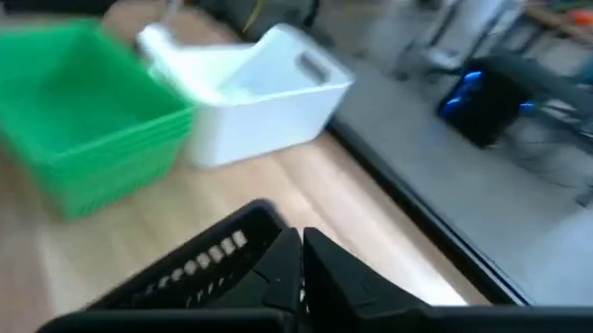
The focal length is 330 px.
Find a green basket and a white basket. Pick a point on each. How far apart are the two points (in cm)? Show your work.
Green basket: at (92, 123), depth ≈ 31.7 cm
White basket: at (269, 86), depth ≈ 41.3 cm
Gap across the image ≈ 18.1 cm
Depth gap = 41.3 - 31.7 = 9.6 cm
Straight-line distance = sqrt(gap across the image^2 + depth gap^2) = sqrt(18.1^2 + 9.6^2) = 20.5 cm
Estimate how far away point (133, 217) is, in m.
0.264
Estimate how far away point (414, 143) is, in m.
2.114
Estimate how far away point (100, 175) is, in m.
0.229
